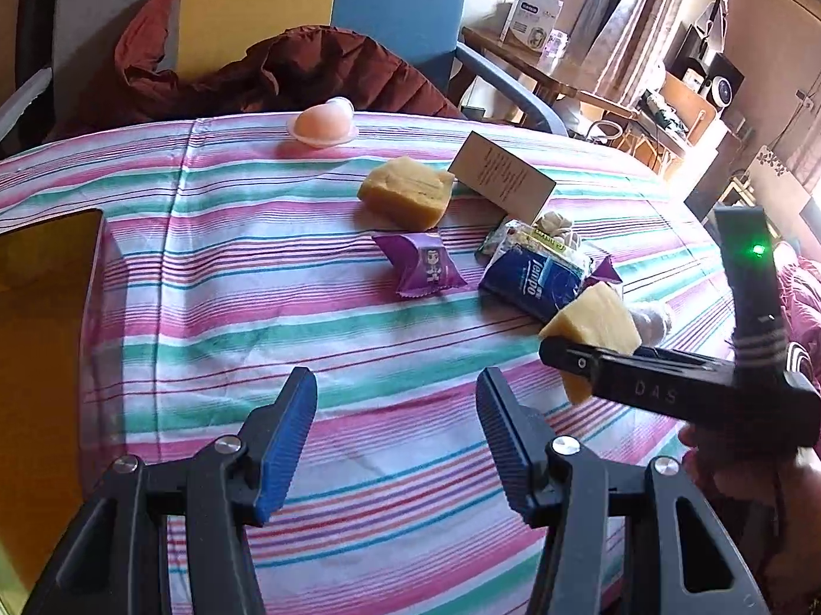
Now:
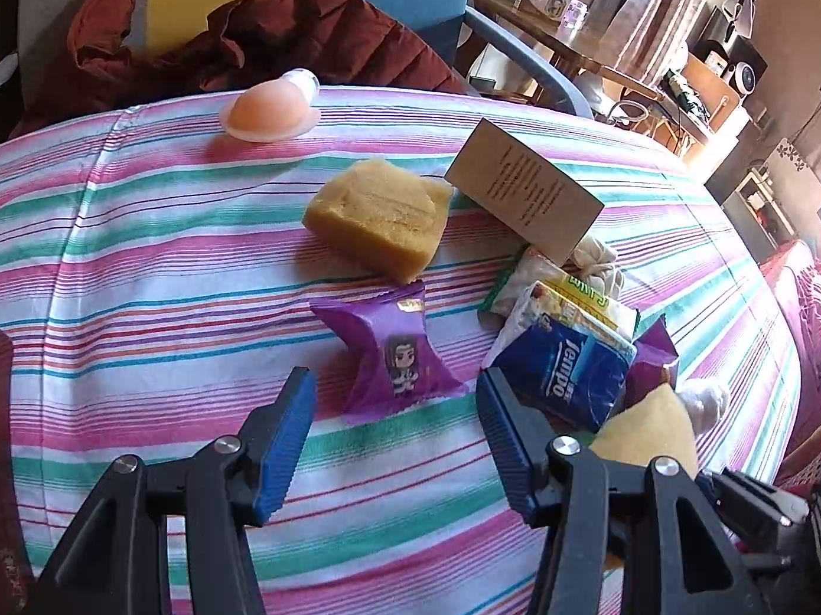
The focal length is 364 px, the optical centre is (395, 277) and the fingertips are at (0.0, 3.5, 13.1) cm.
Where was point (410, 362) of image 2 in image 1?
[436, 261]
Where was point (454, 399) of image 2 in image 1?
[463, 299]
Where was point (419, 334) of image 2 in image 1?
[440, 247]
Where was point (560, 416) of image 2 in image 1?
[535, 313]
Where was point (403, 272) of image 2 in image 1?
[425, 224]
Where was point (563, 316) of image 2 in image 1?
[529, 245]
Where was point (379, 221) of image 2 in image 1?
[409, 191]
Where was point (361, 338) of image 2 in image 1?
[406, 249]
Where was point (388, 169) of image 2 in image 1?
[412, 163]
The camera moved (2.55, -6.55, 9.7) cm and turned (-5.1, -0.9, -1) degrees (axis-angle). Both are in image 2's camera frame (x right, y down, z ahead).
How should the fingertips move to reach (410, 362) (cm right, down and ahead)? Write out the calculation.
Same point in image 1: (436, 261)
Lens distortion: small
With the camera's turn undone = (436, 261) rotated by (5.1, 0.9, 1) degrees = (443, 229)
Parallax in y = 229 − 362 = -133 px
Pixels from centre = 229 − 277 = -48 px
Depth = (focal length × move down − pixels from centre × move ahead) / parallax = (364 × (-6.55) − (-48) × 9.7) / (-133) = (-2384.2 − (-465.6)) / (-133) = -1918.6 / (-133) = 14.4 cm
Right of the camera = (x − centre x) × depth / focal length = (410 − 395) × 14.4 / 364 = 0.6 cm
Down from the camera = (y − centre y) × depth / focal length = (362 − 277) × 14.4 / 364 = 3.4 cm
From the fingertips = (right, down, depth) − fingertips = (0.6, 3.4, 14.4) − (0.0, 3.5, 13.1) = (0.6, -0.1, 1.3) cm
Would the fingertips close on that exact spot? maybe
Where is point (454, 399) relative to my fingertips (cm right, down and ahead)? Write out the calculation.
Same point in image 1: (463, 299)
Lens distortion: small
With the camera's turn undone = (463, 299) rotated by (5.1, 0.9, 1) degrees = (469, 268)
Parallax in y = 268 − 399 = -131 px
Pixels from centre = 268 − 277 = -9 px
Depth = (focal length × move down − pixels from centre × move ahead) / parallax = (364 × (-6.55) − (-9) × 9.7) / (-131) = (-2384.2 − (-87.3)) / (-131) = -2296.9 / (-131) = 17.5 cm
Right of the camera ≈ 3.0 cm
Down from the camera ≈ 6.2 cm
From the fingertips = (right, down, depth) − fingertips = (3.0, 6.2, 17.5) − (0.0, 3.5, 13.1) = (3.0, 2.7, 4.4) cm
Would the fingertips close on that exact spot? no
